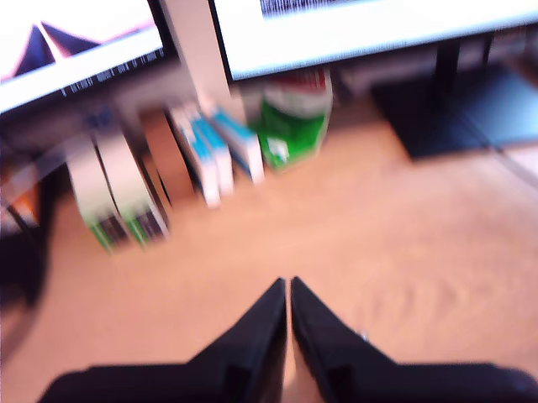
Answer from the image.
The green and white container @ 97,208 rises 4.9 centimeters from the work surface.
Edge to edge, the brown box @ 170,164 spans 2.7 centimeters.
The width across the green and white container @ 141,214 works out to 3.3 centimeters.
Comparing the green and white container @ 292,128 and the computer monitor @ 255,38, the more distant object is the green and white container.
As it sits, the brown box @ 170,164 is 5.2 centimeters tall.
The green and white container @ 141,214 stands 4.9 centimeters high.
